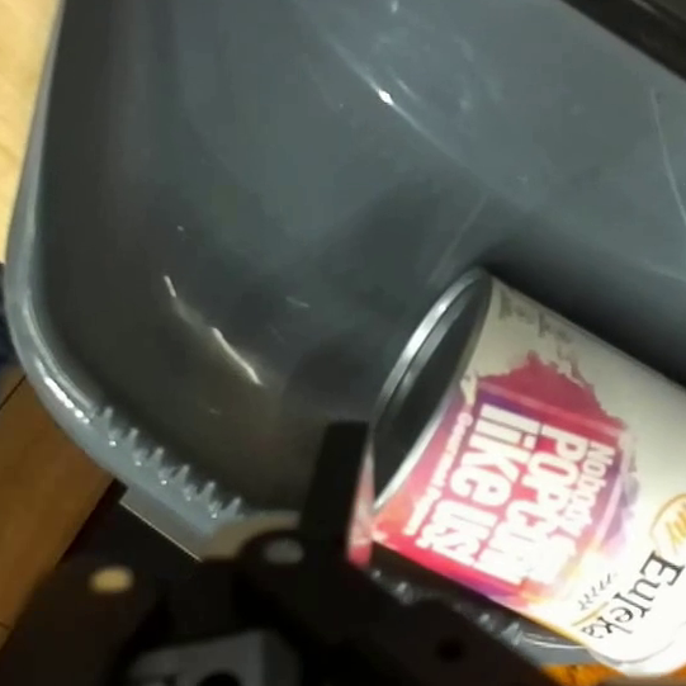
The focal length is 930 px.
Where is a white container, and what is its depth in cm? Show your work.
Position in the image: (581, 488)
Edge pixels: (503, 606), (637, 362)
Size in pixels = sqrt((637 - 503)**2 + (606 - 362)**2) = 278 px
Real size ~ 7.1 cm
Distance from the camera = focal length * real size / size in pixels = 930 * 7.1 / 278 = 23.8 cm
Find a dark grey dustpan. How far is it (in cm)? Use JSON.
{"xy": [384, 95], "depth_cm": 23.3}
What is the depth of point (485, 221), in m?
0.25
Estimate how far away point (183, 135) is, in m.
0.26
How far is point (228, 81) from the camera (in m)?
0.24
